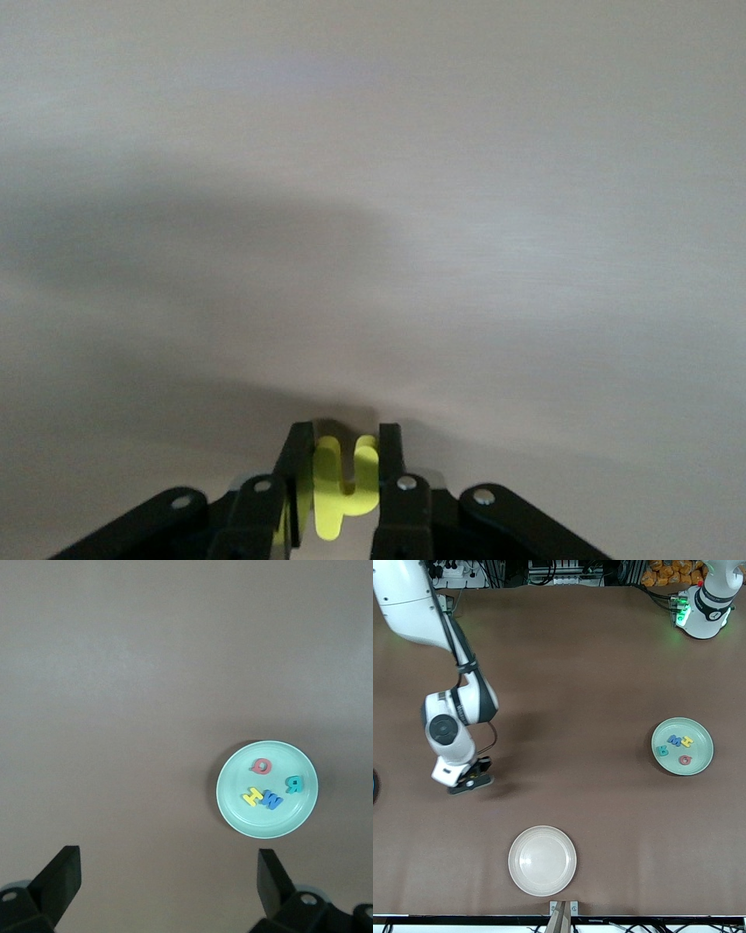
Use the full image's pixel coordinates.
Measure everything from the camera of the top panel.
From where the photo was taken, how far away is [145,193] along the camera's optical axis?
0.501ft

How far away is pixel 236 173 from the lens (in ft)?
0.51

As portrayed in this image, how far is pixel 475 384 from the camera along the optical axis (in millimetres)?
169

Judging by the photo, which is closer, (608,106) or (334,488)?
(334,488)

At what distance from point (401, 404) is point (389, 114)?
0.343 ft

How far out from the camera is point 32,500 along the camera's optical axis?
16.1 cm

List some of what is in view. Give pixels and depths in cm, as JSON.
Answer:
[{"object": "yellow letter", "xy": [344, 490], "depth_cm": 14.5}]

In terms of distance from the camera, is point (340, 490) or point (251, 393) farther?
point (251, 393)

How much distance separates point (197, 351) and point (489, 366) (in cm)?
10.6

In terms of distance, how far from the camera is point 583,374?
17.3 centimetres

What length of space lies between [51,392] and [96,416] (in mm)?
18

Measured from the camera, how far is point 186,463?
0.537 feet

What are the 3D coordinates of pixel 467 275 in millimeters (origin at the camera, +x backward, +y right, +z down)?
(-165, 34, -2)

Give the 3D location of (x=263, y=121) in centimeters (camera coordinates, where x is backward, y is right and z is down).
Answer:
(-15.3, -3.8, -5.5)

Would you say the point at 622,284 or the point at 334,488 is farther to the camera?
the point at 622,284

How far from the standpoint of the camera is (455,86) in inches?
6.20

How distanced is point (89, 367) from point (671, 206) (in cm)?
22.1

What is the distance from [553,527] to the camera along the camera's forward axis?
9.7 cm
